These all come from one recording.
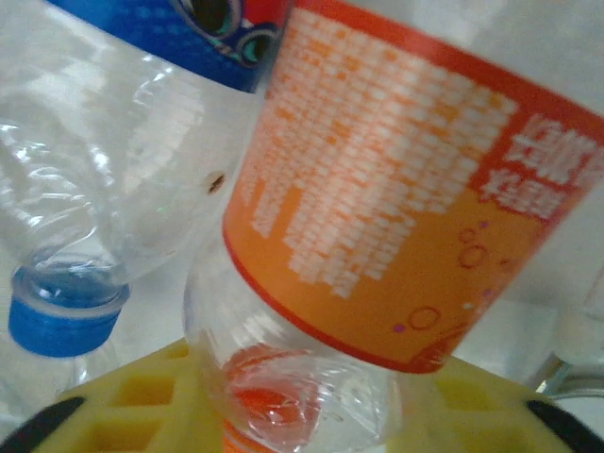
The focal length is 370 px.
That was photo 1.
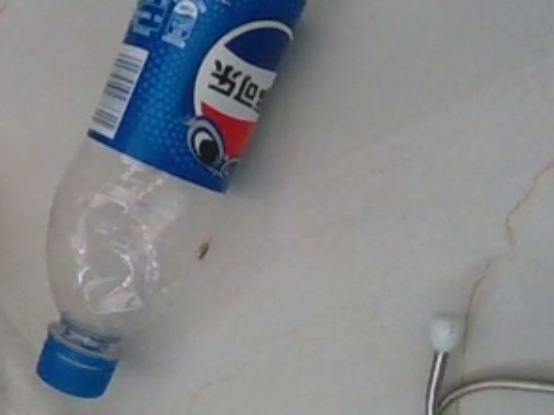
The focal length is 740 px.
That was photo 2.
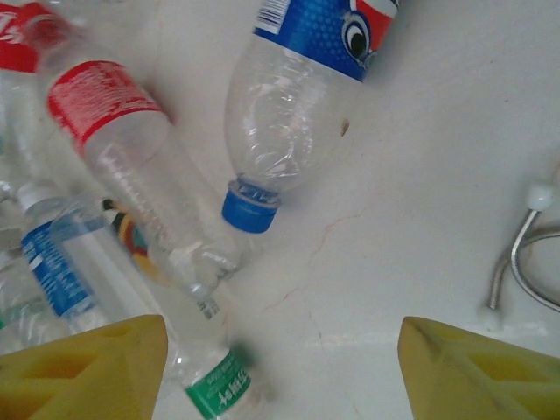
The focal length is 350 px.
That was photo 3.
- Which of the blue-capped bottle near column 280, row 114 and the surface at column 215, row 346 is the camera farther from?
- The surface at column 215, row 346.
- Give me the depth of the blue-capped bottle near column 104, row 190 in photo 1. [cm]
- 8.0 centimeters.
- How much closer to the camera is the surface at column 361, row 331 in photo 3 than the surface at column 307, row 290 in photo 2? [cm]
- 7.4 centimeters.
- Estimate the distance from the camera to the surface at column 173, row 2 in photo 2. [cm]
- 25.6 centimeters.
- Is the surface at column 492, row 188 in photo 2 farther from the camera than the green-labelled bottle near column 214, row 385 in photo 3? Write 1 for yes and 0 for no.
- 1
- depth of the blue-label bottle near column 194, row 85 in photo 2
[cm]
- 25.5 centimeters.
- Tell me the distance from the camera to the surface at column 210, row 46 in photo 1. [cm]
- 7.1 centimeters.
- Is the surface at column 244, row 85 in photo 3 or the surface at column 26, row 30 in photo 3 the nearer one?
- The surface at column 244, row 85 in photo 3.
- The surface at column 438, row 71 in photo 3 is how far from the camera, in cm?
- 16.9 centimeters.
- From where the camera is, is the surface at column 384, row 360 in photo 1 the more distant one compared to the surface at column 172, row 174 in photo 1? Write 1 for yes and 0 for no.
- 0
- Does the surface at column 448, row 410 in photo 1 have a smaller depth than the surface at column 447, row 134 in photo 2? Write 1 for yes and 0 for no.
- 1
